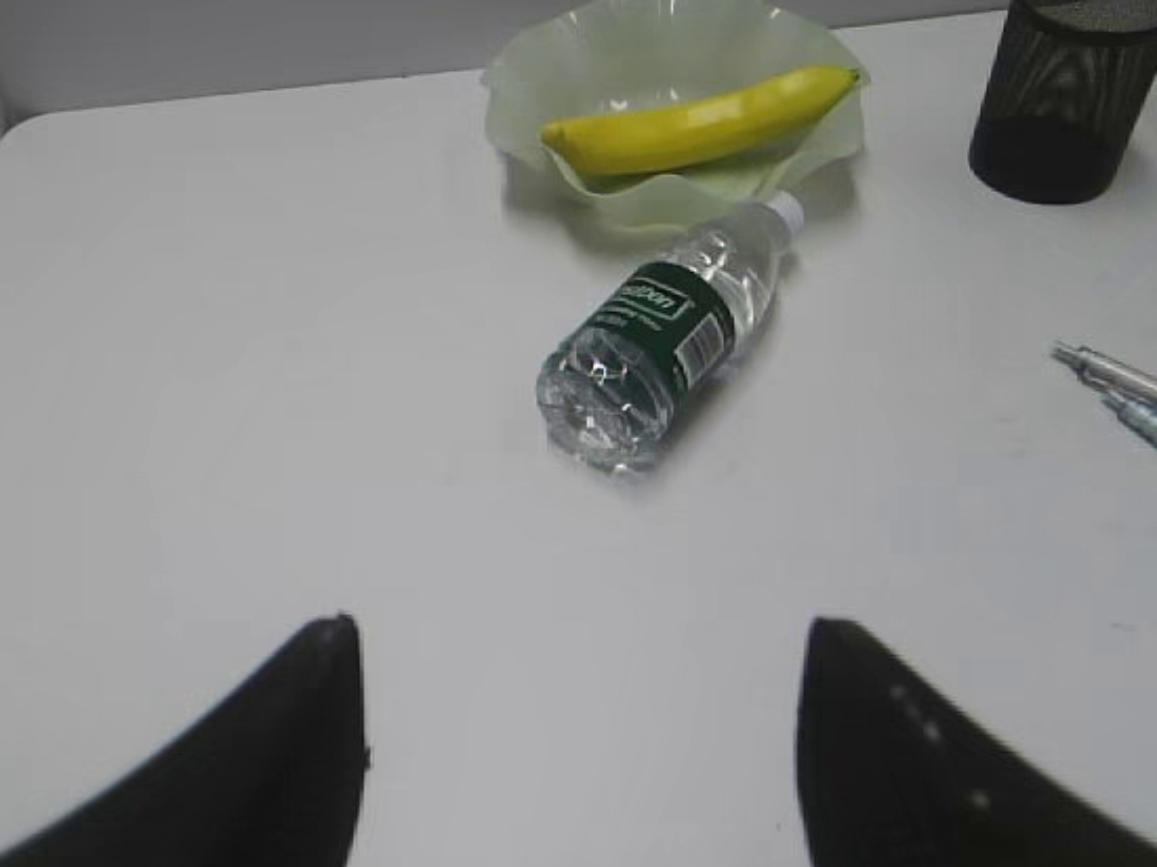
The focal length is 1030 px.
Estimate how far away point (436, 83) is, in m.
0.699
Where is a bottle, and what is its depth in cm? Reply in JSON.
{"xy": [621, 377], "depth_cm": 43.0}
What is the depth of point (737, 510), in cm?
44.4
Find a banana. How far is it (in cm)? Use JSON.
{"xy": [682, 135], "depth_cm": 58.1}
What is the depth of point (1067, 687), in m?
0.383
